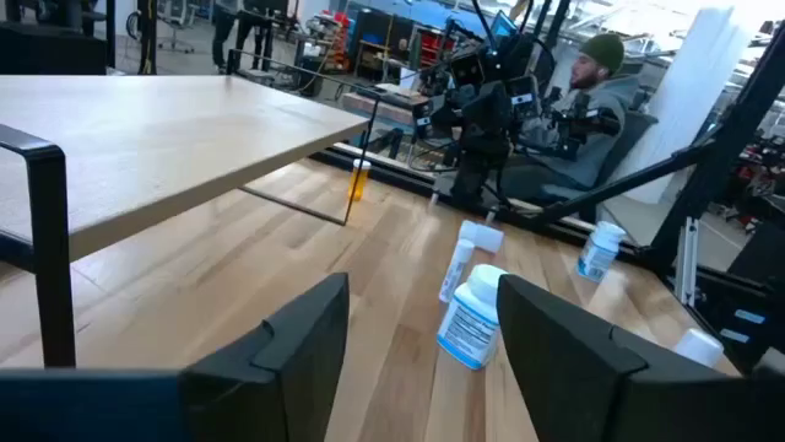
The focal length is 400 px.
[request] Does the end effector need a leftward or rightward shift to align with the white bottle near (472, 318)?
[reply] right
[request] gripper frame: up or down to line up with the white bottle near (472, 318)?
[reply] down
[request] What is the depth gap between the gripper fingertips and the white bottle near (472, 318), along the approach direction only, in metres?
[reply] 0.197
